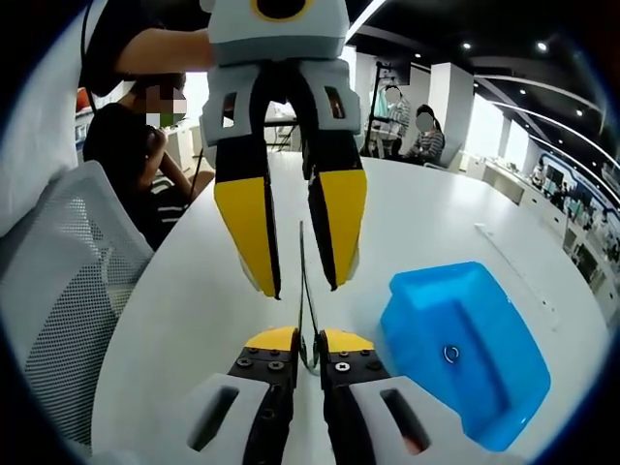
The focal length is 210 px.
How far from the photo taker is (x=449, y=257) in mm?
247

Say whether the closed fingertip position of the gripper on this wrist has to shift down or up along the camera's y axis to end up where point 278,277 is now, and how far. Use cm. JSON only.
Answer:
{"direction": "up", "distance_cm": 4.6}

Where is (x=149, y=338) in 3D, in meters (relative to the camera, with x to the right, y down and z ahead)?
(-0.144, 0.091, 0.123)

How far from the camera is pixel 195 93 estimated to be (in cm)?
296.1

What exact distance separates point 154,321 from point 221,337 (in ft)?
0.243

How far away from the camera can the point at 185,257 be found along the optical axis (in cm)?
21.5

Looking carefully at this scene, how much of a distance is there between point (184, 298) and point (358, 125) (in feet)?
0.670

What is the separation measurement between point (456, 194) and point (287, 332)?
613 millimetres

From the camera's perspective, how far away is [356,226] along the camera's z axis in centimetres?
8.1

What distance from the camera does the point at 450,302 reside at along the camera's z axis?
17.5 centimetres

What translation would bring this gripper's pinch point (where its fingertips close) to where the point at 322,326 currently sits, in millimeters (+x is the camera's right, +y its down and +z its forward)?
(5, 15, 36)

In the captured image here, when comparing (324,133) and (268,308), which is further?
(268,308)

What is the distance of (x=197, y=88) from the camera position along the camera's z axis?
9.579 feet

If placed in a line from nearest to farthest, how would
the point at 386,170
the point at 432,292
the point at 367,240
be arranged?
the point at 432,292 < the point at 367,240 < the point at 386,170

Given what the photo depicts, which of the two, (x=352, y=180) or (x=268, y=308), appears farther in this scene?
(x=268, y=308)

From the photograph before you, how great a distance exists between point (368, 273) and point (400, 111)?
2.149m

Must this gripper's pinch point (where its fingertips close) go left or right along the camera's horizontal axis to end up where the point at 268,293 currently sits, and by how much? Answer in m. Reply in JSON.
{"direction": "left", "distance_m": 0.020}

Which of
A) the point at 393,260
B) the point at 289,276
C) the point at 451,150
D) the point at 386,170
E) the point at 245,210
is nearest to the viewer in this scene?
the point at 245,210

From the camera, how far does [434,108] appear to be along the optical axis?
3035mm

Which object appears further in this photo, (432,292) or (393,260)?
(393,260)

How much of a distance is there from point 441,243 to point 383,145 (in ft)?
7.024

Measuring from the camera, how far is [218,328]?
0.489 ft

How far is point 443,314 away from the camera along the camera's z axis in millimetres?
166

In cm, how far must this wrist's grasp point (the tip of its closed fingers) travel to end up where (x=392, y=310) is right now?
6.2

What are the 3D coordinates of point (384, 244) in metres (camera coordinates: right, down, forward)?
(0.098, 0.011, 0.263)

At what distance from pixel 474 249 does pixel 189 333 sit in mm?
406

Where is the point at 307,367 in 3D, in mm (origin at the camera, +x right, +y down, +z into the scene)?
(-3, 97, 129)
